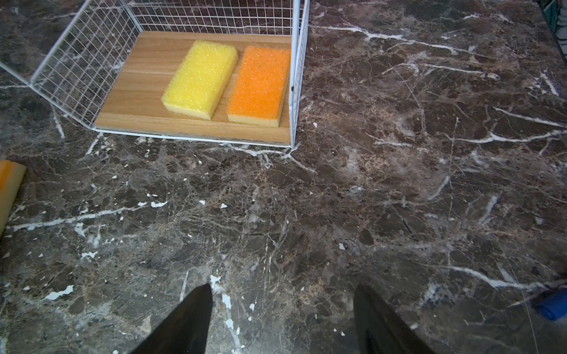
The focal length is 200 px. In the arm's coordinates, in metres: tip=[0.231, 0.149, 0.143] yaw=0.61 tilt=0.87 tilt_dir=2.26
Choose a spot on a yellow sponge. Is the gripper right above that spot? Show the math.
Yellow sponge: pixel (199, 78)
Where the gripper would land: (289, 283)
Gap right in the picture ≈ -0.120 m
Gap up in the picture ≈ 0.247 m
Picture right, in the arm's axes = (cos(yaw), sin(yaw)) = (cos(0.61), sin(0.61)) = (0.820, 0.573)
Picture up, in the arm's axes = (-sin(yaw), cos(yaw)) = (-0.573, 0.820)
Move = gap right × picture right + gap up × picture up = -0.120 × (0.820, 0.573) + 0.247 × (-0.573, 0.820) = (-0.240, 0.134) m
Goal = tip + move = (0.231, 0.149) + (-0.240, 0.134) = (-0.009, 0.283) m
Length of the move = √((-0.240)² + 0.134²) = 0.275 m
Lined up (within 0.02 m)? 0.275 ≥ 0.02, so no
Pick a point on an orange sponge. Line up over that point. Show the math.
Orange sponge: pixel (259, 85)
Where the gripper would land: (289, 283)
Gap right in the picture ≈ -0.034 m
Gap up in the picture ≈ 0.230 m
Picture right, in the arm's axes = (cos(yaw), sin(yaw)) = (cos(0.61), sin(0.61)) = (0.820, 0.573)
Picture up, in the arm's axes = (-sin(yaw), cos(yaw)) = (-0.573, 0.820)
Move = gap right × picture right + gap up × picture up = -0.034 × (0.820, 0.573) + 0.230 × (-0.573, 0.820) = (-0.160, 0.169) m
Goal = tip + move = (0.231, 0.149) + (-0.160, 0.169) = (0.071, 0.318) m
Length of the move = √((-0.160)² + 0.169²) = 0.233 m
Lined up to begin with (within 0.02 m)? 0.233 ≥ 0.02, so no
